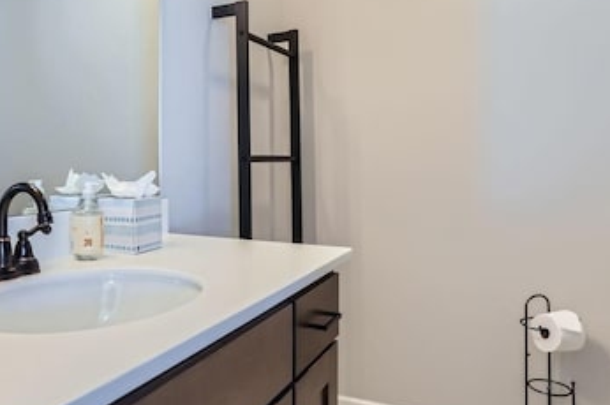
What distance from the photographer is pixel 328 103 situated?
2.34 metres

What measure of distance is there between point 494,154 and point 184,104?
112 centimetres

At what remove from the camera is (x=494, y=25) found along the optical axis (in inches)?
82.2

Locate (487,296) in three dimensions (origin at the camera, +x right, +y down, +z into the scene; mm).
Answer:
(641, 330, 2197)

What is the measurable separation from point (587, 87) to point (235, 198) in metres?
1.25

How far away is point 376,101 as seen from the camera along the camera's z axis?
7.44 ft

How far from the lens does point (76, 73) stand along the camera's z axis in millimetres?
1324

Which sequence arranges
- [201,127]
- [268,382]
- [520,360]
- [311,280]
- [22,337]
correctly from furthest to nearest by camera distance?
[520,360] → [201,127] → [311,280] → [268,382] → [22,337]

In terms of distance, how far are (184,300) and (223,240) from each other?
462 mm

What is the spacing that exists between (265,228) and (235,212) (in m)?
0.29

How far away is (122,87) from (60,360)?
100 centimetres

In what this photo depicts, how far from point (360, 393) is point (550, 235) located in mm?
943

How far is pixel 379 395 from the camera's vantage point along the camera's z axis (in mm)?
2366

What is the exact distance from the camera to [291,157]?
7.26 ft

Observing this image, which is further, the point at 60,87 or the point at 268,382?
the point at 60,87

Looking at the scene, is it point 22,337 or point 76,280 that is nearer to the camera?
point 22,337

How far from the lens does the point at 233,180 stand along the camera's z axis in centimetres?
207

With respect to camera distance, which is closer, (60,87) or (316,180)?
(60,87)

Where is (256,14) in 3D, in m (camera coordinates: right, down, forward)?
(-0.19, -0.73, 2.17)

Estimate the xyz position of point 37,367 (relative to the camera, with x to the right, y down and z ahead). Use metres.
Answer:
(-0.29, 0.18, 0.60)

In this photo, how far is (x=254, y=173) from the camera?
2260 mm

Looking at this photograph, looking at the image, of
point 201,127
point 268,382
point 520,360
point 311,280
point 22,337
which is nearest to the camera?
point 22,337

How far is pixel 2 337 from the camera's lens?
690 mm
